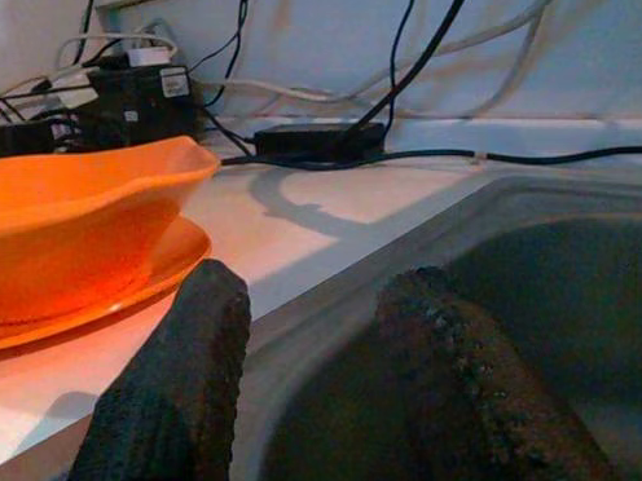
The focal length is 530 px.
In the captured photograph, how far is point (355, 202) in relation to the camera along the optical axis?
0.399 m

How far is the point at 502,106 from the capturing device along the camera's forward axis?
464mm

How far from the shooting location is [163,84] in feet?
2.045

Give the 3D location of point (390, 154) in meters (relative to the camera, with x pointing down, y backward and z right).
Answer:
(-0.081, -0.501, 0.065)

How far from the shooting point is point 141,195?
0.644 feet

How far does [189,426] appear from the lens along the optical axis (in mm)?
61

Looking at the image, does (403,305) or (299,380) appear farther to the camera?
(299,380)

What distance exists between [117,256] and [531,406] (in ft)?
0.621

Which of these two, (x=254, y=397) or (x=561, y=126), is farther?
(x=561, y=126)

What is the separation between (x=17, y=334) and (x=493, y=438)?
21.1 centimetres

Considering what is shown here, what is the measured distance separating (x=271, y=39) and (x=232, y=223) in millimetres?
294

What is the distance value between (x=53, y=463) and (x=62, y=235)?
78 millimetres

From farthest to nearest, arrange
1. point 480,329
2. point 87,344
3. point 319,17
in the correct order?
point 319,17 → point 87,344 → point 480,329

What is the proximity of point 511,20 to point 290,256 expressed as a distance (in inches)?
10.96

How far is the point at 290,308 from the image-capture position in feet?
0.787

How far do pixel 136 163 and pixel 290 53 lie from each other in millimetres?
302

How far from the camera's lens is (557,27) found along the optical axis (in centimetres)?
41.5

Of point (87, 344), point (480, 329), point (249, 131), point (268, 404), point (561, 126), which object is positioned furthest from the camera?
point (249, 131)

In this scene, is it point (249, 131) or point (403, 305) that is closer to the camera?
point (403, 305)

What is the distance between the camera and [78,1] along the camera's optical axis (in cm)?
73.3

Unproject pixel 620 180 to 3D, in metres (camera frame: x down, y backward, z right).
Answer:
(-0.044, -0.395, 0.219)

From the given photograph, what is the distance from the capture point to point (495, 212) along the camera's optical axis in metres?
0.354

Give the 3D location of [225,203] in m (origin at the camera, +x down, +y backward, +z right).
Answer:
(-0.030, -0.423, -0.079)
